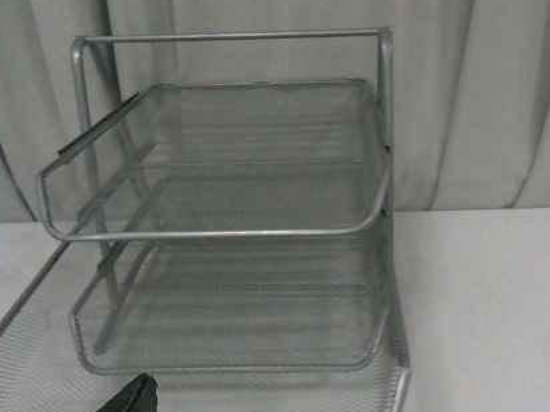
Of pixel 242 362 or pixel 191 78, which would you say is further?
pixel 191 78

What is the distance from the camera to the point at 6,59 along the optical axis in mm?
637

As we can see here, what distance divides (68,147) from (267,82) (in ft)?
0.911

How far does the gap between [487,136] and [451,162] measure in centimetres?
5.2

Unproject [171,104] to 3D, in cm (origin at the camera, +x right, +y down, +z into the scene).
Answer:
(-12.2, -11.9, 65.7)

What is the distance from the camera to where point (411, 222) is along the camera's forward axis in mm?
682

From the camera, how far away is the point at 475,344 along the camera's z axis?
0.476m

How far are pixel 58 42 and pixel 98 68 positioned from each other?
0.166ft

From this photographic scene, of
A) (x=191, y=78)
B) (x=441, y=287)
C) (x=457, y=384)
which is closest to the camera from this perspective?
(x=457, y=384)

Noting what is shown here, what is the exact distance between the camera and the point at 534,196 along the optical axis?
682mm

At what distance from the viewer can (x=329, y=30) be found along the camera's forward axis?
590 millimetres

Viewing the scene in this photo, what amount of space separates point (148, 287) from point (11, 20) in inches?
13.08

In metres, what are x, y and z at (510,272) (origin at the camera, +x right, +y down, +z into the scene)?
(0.264, 0.074, 0.574)

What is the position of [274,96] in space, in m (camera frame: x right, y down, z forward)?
(0.000, -0.129, 0.652)

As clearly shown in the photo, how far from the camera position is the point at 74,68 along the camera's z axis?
58.3cm

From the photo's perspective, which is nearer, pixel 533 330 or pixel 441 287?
pixel 533 330

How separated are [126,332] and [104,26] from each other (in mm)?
350

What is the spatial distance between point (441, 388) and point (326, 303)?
0.494ft

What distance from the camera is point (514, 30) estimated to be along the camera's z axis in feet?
1.922

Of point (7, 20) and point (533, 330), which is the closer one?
point (533, 330)

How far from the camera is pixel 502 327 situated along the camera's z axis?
49.5cm

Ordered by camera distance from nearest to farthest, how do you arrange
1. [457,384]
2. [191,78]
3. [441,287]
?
[457,384], [441,287], [191,78]

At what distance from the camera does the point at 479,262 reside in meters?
0.593
